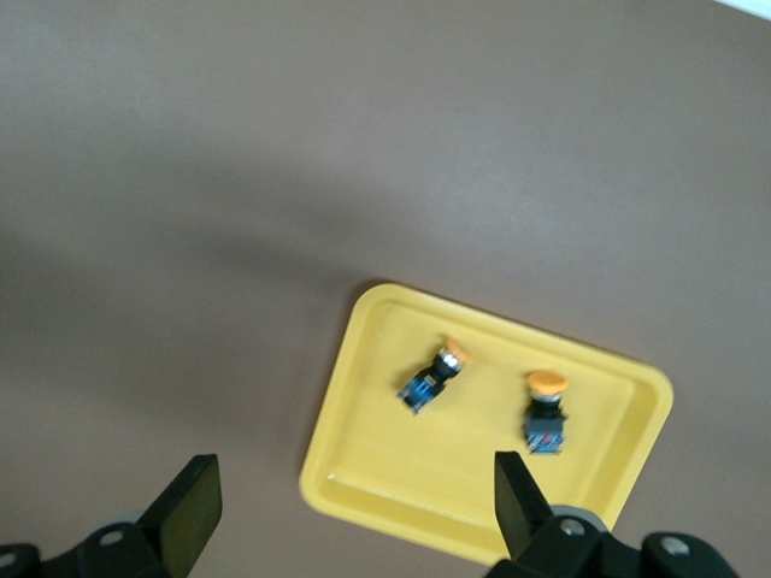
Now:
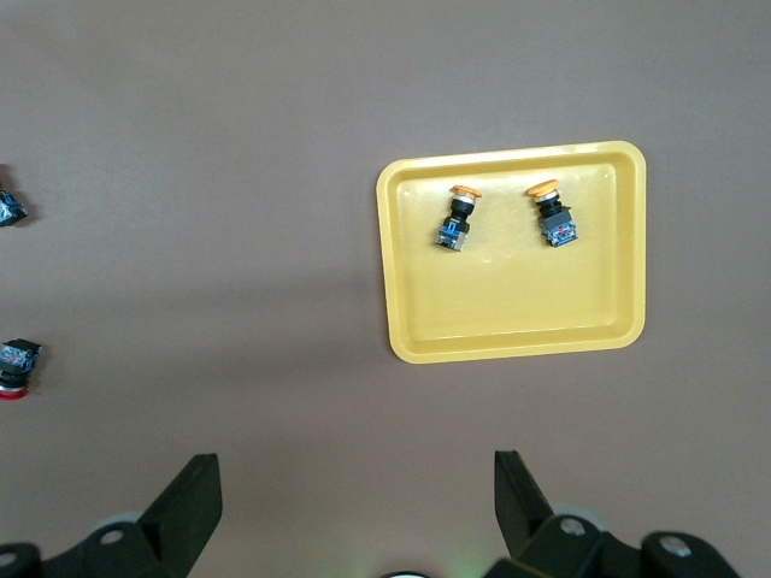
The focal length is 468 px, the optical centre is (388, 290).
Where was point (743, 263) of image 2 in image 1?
[721, 545]
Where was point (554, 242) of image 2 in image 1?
[532, 446]
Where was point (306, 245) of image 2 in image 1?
[252, 324]
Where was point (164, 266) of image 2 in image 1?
[74, 275]
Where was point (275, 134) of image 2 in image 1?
[266, 184]
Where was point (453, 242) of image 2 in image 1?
[417, 403]
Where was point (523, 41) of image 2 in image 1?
[598, 210]
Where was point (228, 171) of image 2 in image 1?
[193, 202]
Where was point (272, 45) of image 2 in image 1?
[307, 80]
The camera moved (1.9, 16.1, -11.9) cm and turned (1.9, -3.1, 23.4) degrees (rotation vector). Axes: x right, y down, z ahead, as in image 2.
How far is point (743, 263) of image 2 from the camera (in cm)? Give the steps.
In image 1: (721, 545)
Lens distortion: small
With the camera's turn undone = (721, 545) rotated by (-1.9, 3.1, -23.4) degrees = (849, 408)
Disparity in y = 408 − 263 = 145 px
Pixels from centre = 408 − 290 = 118 px
Depth = (focal length × move down − pixels from centre × move ahead) ÷ disparity = (468 × 16.1 − 118 × (-11.9)) ÷ 145 = (7534.8 − (-1404.2)) ÷ 145 = 8939 ÷ 145 = 61.6 cm
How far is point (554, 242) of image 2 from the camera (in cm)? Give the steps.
In image 1: (532, 446)
Lens distortion: small
With the camera's turn undone = (532, 446) rotated by (-1.9, 3.1, -23.4) degrees = (616, 389)
Disparity in y = 389 − 242 = 147 px
Pixels from centre = 389 − 290 = 99 px
Depth = (focal length × move down − pixels from centre × move ahead) ÷ disparity = (468 × 16.1 − 99 × (-11.9)) ÷ 147 = (7534.8 − (-1178.1)) ÷ 147 = 8712.9 ÷ 147 = 59.3 cm
